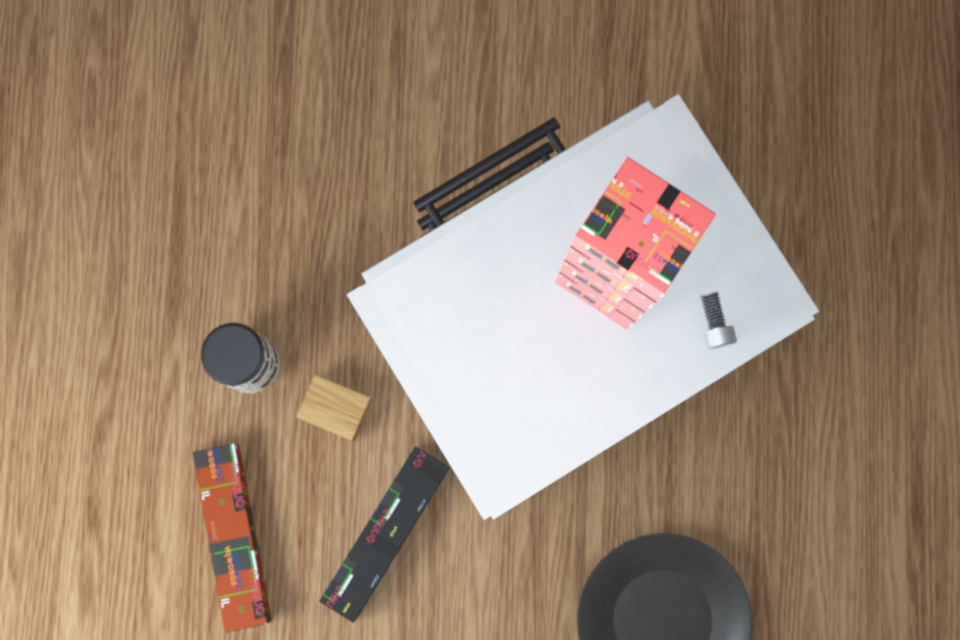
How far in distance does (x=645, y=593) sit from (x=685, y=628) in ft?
0.19

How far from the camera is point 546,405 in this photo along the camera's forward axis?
1.11 m

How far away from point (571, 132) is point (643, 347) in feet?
1.72

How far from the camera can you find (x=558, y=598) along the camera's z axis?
152.7cm

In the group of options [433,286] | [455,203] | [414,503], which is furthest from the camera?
[414,503]

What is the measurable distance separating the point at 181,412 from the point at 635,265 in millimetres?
783

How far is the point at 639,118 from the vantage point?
1158 millimetres

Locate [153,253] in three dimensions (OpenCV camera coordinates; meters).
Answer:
(-0.369, -0.075, 1.569)

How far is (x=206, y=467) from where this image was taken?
150.6 centimetres

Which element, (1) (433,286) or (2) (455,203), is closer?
(1) (433,286)

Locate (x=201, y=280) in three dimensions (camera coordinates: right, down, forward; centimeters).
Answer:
(-31.4, -4.5, 156.6)

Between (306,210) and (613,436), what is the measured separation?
0.60 metres

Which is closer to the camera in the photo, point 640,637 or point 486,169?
point 486,169

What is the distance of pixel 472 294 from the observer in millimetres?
1125

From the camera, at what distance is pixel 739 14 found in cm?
160.7

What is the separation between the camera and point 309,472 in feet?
5.06

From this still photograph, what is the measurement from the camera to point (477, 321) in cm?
112.2

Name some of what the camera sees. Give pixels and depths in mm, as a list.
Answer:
- can (239, 358): 1433 mm
- block (334, 407): 1516 mm
